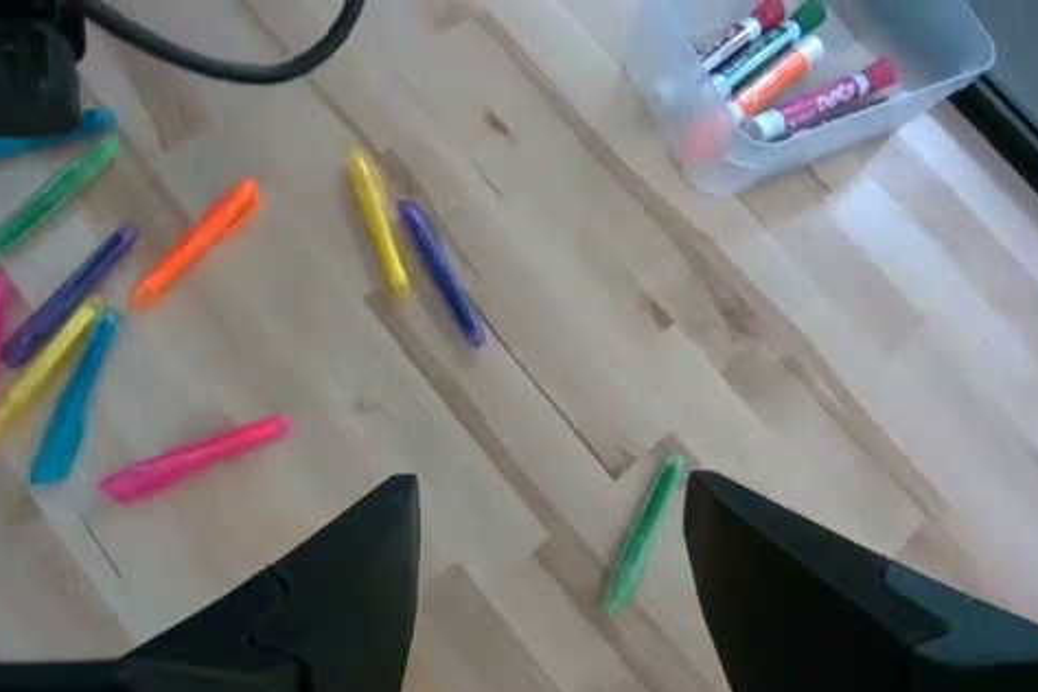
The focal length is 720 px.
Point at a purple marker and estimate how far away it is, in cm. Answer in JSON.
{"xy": [38, 327], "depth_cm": 33.5}
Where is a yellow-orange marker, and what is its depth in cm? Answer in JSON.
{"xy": [233, 209], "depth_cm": 36.5}
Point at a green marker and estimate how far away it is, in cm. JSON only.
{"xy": [627, 570], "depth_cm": 34.9}
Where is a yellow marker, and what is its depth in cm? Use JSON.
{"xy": [38, 375], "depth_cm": 32.7}
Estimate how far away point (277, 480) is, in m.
0.34
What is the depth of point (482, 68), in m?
0.42
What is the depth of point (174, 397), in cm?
34.1
